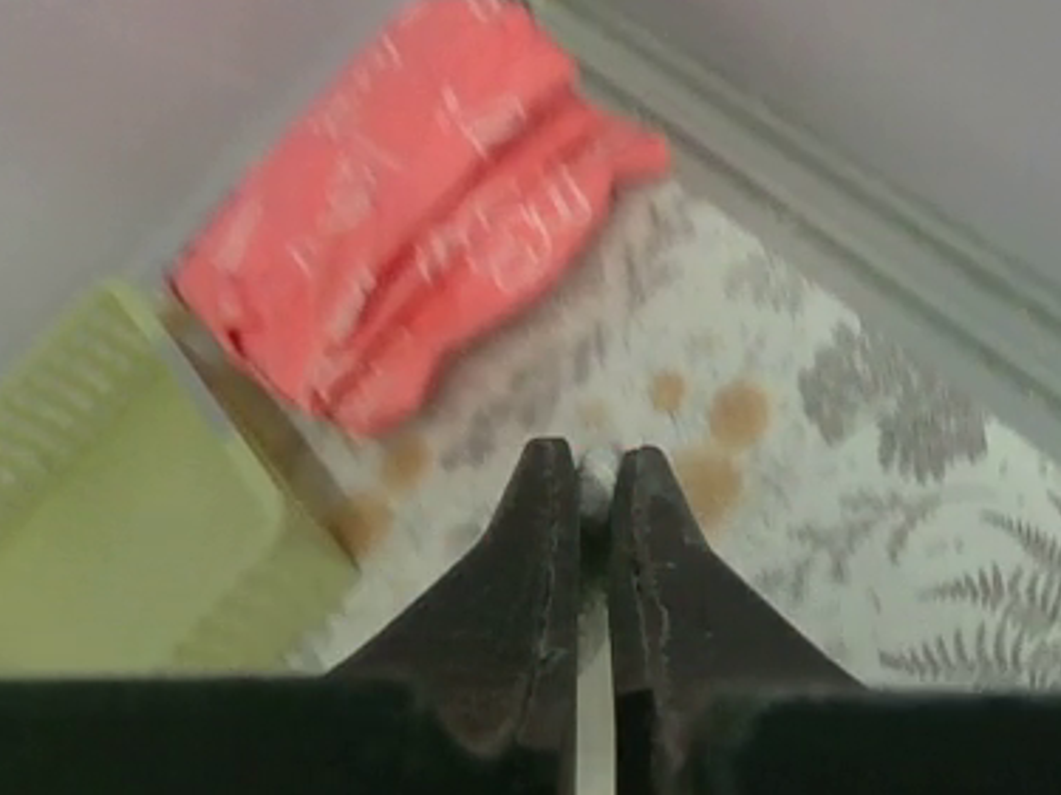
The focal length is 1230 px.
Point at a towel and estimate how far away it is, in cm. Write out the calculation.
Position in the image: (417, 210)
Edges: (252, 372), (568, 56)
Apparent span = sqrt((568 - 252)**2 + (372 - 56)**2) = 447 px
Actual span ~ 21.8 cm
Depth = focal length * actual span / apparent span = 1230 * 21.8 / 447 = 60.0 cm
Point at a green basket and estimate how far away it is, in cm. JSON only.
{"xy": [91, 547], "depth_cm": 67.2}
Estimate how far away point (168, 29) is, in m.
0.70
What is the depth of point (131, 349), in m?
0.67
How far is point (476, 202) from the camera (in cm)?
60.1
